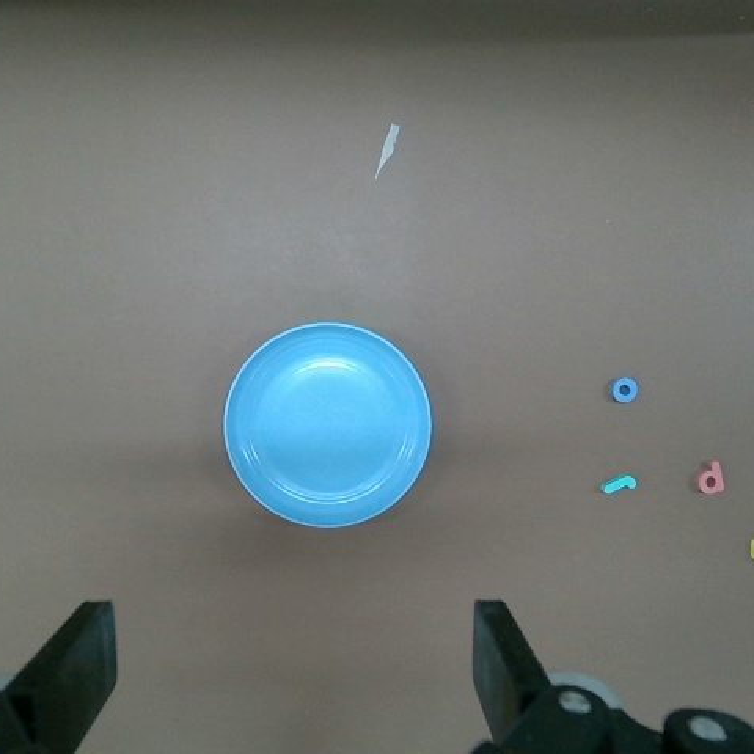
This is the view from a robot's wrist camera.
How far are the fingers' ends from the blue plate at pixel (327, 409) in mm? Answer in JSON. Answer: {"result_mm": 435}
